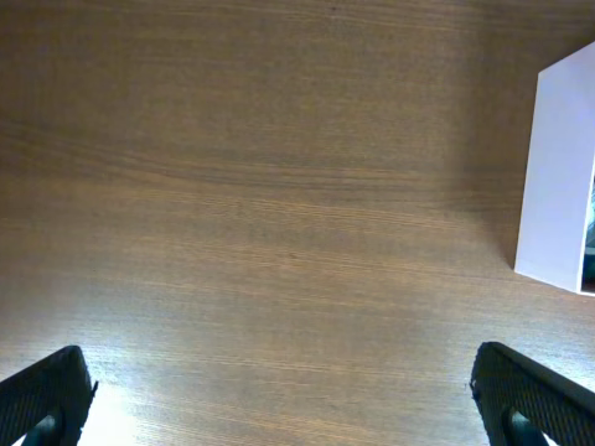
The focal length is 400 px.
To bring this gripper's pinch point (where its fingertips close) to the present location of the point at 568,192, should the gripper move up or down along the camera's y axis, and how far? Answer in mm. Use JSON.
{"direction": "up", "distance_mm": 58}

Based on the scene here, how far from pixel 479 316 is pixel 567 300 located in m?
0.08

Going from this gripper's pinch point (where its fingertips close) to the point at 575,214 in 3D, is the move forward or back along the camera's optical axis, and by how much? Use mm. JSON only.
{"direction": "forward", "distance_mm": 209}

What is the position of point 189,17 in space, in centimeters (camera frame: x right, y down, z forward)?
(-10.7, -20.3, 39.3)

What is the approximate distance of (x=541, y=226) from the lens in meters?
0.35

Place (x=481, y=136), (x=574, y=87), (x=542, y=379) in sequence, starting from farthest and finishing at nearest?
(x=481, y=136) > (x=574, y=87) > (x=542, y=379)

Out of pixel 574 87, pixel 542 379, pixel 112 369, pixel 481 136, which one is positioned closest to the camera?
pixel 542 379

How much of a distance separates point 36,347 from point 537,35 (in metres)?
0.59

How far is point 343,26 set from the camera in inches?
15.26

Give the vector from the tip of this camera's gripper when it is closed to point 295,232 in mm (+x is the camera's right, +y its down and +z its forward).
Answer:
(1, -25, 303)

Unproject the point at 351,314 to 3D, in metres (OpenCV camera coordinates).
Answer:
(0.053, 0.090, 0.399)

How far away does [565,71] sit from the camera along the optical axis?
0.34 m

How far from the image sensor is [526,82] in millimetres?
383

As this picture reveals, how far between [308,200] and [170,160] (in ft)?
0.47

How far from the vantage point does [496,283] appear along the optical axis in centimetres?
39.2

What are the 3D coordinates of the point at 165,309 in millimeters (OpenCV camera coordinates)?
(-135, 88, 407)

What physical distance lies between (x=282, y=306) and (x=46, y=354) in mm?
256

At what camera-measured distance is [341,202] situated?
0.40 meters

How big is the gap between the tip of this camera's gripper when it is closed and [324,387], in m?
0.34

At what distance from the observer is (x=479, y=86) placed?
1.263ft

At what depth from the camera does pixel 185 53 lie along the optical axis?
395 mm

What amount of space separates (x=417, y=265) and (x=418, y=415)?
0.15 m

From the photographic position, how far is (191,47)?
395 mm

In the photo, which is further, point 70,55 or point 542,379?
point 70,55

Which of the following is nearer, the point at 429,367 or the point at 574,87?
the point at 574,87

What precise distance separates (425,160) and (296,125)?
0.13m

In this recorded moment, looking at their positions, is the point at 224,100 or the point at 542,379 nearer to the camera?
the point at 542,379
